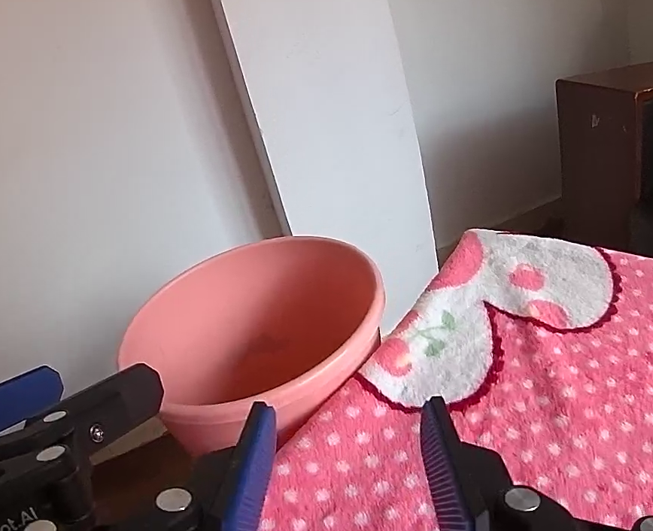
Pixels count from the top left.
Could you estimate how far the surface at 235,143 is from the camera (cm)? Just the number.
82

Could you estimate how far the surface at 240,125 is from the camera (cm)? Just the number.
81

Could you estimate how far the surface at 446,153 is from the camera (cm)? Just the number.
114

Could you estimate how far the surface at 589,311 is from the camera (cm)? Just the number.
30

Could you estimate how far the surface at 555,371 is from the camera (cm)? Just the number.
26

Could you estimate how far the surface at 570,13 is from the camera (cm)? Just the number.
109

